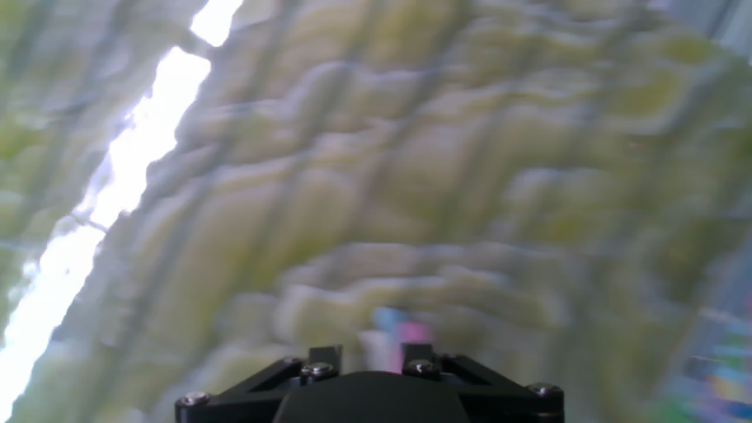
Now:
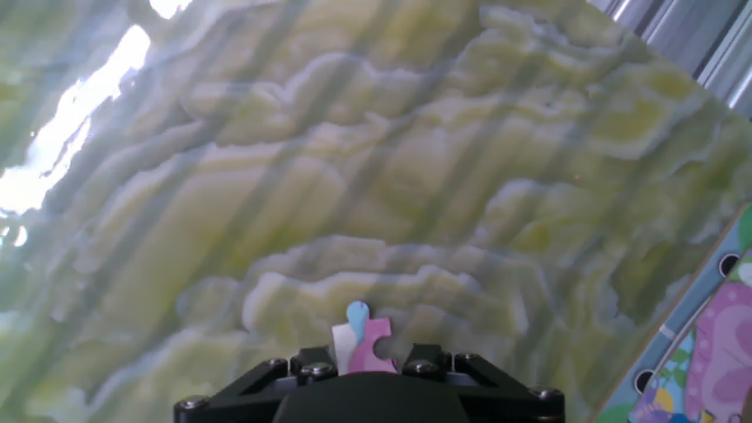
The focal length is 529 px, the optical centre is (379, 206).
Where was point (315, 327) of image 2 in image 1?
[350, 335]
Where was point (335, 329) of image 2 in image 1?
[367, 335]
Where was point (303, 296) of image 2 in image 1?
[332, 305]
